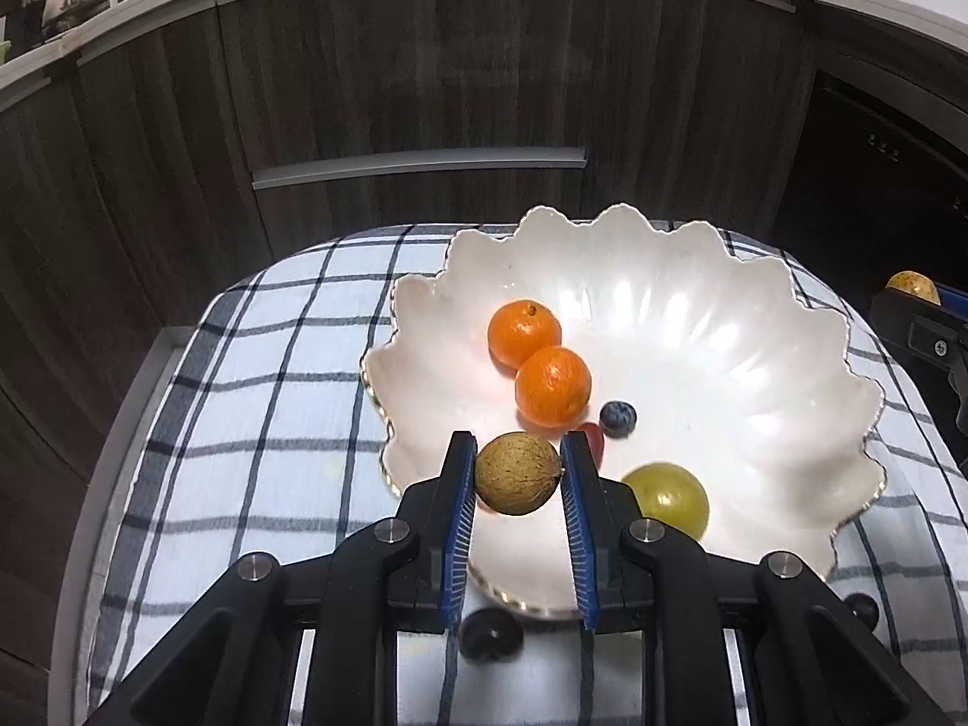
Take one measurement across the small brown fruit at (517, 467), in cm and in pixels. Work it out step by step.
Physical size ~ 2.1 cm
Opposite edges: (517, 431), (517, 516)
Size in the image = 516 - 431 = 85 px
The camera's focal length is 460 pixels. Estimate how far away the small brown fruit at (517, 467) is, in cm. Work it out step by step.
Depth = focal length * physical size / size in the image = 460 * 2.1 / 85 = 11.4 cm
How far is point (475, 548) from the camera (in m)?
0.165
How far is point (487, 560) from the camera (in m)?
0.160
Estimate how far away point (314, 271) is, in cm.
36.7
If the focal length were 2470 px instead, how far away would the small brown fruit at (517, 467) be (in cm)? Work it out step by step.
Depth = focal length * physical size / size in the image = 2470 * 2.1 / 85 = 61.0 cm
